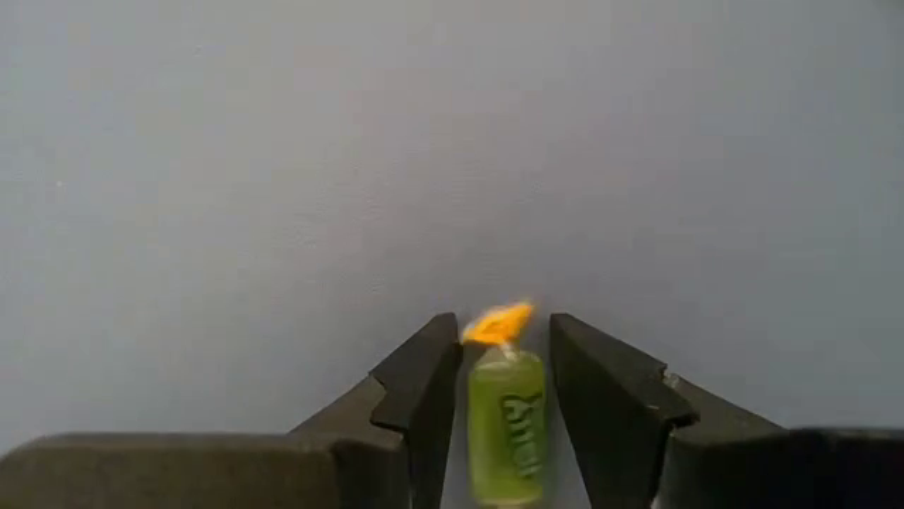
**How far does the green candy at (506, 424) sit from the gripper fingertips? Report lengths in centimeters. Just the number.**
2.0

